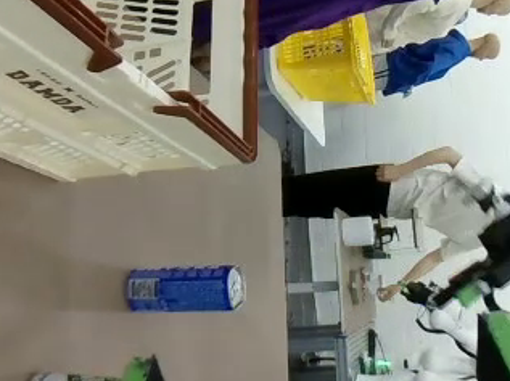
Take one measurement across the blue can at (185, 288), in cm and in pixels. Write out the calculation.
Real span ≈ 4.3 cm
Endpoints: (185, 267), (185, 311)
Apparent span = 311 - 267 = 44 px
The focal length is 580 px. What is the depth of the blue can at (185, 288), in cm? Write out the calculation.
Depth = focal length × real span / apparent span = 580 × 4.3 / 44 = 56.7 cm
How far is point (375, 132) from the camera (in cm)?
353.9
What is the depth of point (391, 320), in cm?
306.8
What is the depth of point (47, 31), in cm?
23.3
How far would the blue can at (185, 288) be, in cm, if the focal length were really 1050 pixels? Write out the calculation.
Depth = focal length × real span / apparent span = 1050 × 4.3 / 44 = 102.6 cm
